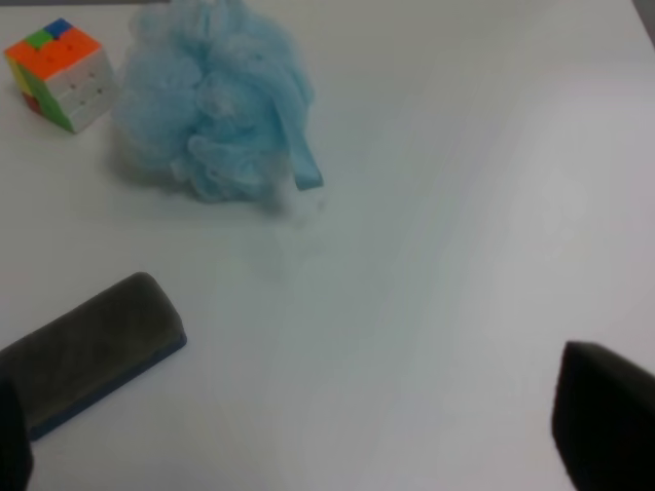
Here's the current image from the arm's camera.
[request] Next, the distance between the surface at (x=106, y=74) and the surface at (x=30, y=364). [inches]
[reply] 9.6 inches
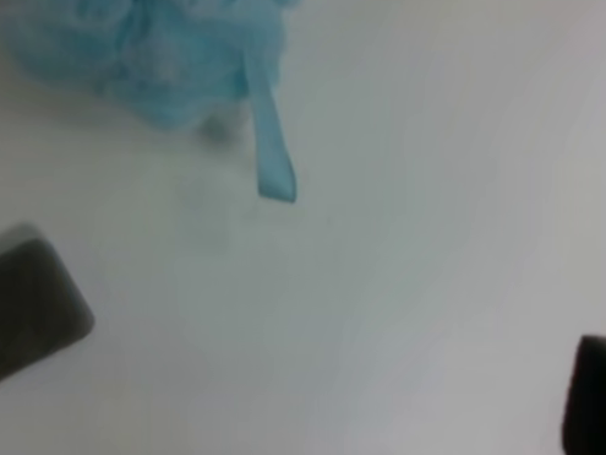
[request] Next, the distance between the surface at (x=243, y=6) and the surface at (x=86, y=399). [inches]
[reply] 8.5 inches
